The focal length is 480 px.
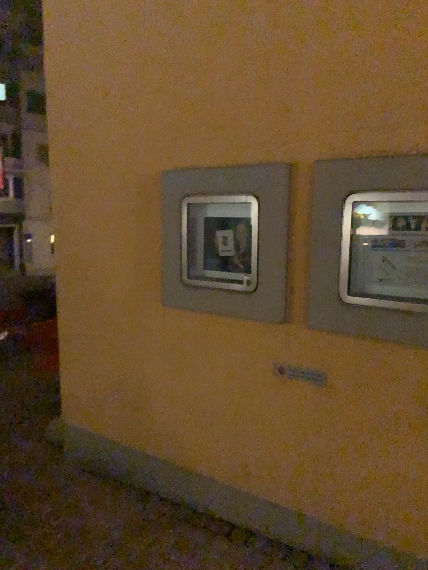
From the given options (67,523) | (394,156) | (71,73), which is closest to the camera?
(394,156)

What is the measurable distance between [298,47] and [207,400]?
170 centimetres

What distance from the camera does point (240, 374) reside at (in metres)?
2.32

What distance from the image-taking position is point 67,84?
280 centimetres

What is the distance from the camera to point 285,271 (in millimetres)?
2100

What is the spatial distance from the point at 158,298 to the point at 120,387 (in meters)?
0.64

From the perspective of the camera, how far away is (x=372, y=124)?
1.83 m

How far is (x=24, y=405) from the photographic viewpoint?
14.9 feet

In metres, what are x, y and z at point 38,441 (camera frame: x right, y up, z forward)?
(-1.38, -1.28, 3.77)

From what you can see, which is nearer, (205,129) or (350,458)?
(350,458)

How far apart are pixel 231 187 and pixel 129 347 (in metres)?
1.14

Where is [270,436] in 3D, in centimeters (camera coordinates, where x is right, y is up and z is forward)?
(27, -75, 226)

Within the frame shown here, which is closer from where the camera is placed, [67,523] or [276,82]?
[276,82]

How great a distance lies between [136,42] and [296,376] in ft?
6.08

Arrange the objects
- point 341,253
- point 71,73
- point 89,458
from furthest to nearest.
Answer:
point 89,458 → point 71,73 → point 341,253

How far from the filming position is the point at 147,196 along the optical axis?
8.28 ft

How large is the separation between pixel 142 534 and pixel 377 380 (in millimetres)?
1413

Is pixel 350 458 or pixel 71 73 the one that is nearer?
pixel 350 458

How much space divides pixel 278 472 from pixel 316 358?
0.61 m

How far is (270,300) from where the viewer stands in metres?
2.13

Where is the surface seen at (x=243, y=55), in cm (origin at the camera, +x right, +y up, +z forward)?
(13, 99, 212)

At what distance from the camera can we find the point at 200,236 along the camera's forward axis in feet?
7.87

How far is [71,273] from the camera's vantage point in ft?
9.67
